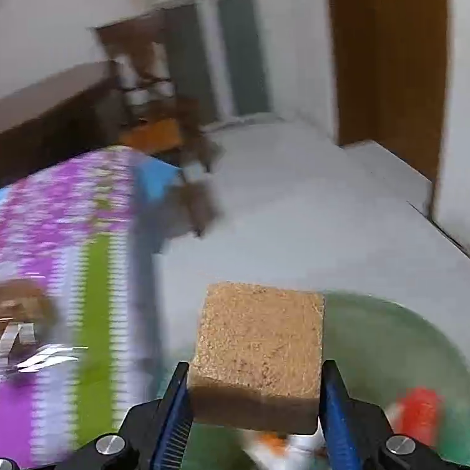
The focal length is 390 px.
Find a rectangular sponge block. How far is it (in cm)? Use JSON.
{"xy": [254, 373], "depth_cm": 10.8}
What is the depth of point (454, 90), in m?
1.103
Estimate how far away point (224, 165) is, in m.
2.157
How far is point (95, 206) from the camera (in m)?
0.516
